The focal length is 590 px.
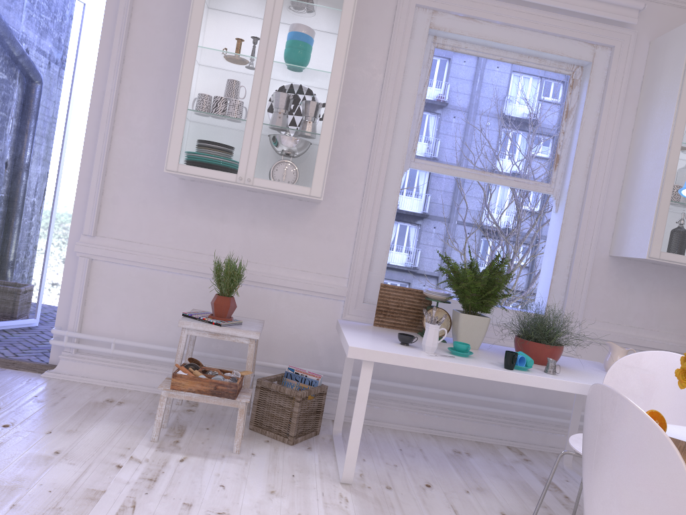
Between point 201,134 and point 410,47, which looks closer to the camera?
point 201,134

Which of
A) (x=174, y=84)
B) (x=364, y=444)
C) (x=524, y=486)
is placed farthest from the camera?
(x=174, y=84)

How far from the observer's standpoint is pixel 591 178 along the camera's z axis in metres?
3.60

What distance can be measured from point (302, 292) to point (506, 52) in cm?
193

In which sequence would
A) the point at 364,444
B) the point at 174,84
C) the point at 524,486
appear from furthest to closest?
the point at 174,84 > the point at 364,444 > the point at 524,486

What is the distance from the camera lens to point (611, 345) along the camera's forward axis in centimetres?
303

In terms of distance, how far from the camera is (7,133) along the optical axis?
3.89 meters

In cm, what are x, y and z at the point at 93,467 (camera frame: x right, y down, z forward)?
(-99, 83, 235)

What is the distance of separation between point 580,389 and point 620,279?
4.32ft

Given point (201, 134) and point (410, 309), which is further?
point (410, 309)

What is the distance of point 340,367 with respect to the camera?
11.6 feet

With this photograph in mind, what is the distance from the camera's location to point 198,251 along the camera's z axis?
344 cm

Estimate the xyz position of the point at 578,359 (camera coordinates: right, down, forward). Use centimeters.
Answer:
(133, 57, 334)

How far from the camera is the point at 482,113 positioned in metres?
3.68

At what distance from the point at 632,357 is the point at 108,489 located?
2.11 meters

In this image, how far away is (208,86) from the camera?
9.89 ft

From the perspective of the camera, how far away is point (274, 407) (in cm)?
302

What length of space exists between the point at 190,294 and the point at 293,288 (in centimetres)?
59

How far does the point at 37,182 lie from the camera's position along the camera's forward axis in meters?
4.18

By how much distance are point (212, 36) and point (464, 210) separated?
4.50 metres

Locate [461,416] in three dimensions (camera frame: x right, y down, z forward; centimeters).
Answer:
(72, 96, 360)

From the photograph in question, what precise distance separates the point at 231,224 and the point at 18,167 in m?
1.70

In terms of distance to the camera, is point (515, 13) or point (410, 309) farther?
point (515, 13)
